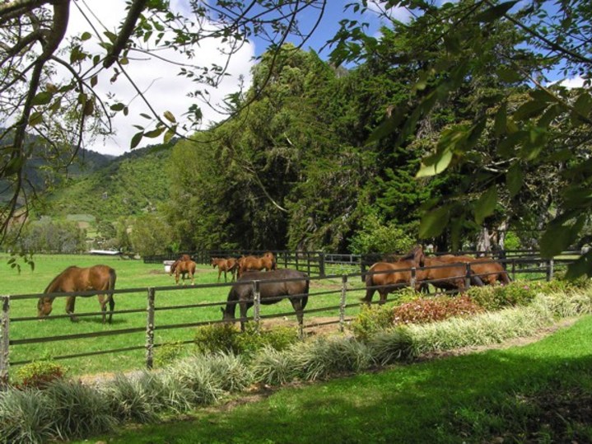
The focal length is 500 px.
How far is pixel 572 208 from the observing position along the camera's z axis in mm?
1133

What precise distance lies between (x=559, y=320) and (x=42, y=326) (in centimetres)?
1258

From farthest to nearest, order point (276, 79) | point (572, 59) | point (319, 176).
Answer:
point (276, 79) → point (319, 176) → point (572, 59)

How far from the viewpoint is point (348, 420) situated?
530 centimetres

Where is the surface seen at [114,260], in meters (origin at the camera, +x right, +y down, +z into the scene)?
(-21.93, 4.68, 60.21)

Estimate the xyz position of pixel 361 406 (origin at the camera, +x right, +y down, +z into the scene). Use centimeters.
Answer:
(78, 217, 586)

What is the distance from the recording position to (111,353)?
9.43 meters

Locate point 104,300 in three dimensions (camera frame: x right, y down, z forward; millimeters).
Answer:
(-5264, 2154, 13707)

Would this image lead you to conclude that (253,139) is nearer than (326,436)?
No

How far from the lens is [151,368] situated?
7.62m

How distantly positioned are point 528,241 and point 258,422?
20.9 m

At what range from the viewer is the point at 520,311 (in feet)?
33.9

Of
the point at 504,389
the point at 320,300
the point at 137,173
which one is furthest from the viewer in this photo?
the point at 137,173

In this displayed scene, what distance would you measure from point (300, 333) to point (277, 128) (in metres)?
27.3

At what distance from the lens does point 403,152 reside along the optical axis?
89.1ft

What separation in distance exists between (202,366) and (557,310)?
335 inches

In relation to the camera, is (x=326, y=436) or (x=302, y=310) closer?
(x=326, y=436)

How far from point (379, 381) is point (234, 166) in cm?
3006

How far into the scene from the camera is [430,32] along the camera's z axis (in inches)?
130

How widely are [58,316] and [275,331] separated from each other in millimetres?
4463

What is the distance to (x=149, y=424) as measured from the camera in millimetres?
5810

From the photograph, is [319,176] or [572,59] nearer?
[572,59]

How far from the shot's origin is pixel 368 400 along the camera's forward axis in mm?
6097
